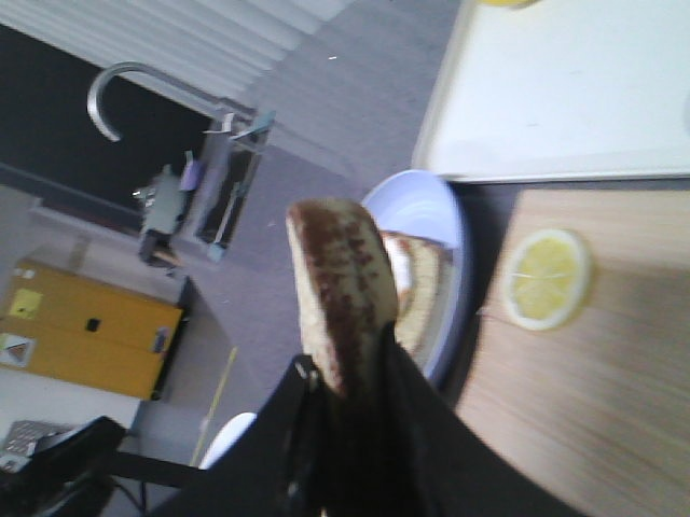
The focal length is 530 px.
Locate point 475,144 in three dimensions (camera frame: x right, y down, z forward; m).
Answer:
(0.104, -0.078, 0.413)

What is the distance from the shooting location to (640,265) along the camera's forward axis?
0.816 ft

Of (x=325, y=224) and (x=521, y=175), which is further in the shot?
(x=521, y=175)

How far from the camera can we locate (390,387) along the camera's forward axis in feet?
0.31

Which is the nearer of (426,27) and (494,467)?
(494,467)

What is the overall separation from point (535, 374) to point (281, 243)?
517 mm

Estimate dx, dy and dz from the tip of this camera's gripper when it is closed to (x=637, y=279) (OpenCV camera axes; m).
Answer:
(0.134, -0.016, 0.131)

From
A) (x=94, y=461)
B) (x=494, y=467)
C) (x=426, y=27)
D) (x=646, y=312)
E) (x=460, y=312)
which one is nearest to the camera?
(x=494, y=467)

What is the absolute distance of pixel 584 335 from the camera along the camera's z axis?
0.857ft

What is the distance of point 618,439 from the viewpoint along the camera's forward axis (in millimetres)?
230

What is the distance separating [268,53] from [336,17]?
0.38 m

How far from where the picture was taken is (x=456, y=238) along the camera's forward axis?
344 millimetres

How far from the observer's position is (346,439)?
0.09 meters

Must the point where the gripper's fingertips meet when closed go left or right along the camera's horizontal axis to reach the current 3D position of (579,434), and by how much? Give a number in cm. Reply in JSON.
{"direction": "right", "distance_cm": 10.7}

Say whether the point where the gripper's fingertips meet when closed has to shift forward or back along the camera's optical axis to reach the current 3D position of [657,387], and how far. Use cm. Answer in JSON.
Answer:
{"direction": "forward", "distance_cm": 10.8}

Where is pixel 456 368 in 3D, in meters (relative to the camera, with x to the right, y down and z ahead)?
(0.072, 0.077, 0.335)

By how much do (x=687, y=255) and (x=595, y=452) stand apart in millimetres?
95

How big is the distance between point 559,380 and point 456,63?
0.33m

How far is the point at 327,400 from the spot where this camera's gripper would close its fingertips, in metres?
0.02

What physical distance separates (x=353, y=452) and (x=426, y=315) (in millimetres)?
265

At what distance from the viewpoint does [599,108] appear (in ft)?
1.04

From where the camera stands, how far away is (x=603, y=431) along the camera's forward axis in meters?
0.24

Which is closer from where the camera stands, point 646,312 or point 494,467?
point 494,467

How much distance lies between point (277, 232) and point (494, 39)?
44.5 cm

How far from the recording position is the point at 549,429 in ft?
0.86

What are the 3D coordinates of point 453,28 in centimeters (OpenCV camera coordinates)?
(10.9, -21.4, 52.5)

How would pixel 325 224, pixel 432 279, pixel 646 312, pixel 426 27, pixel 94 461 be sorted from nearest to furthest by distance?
pixel 325 224
pixel 646 312
pixel 432 279
pixel 94 461
pixel 426 27
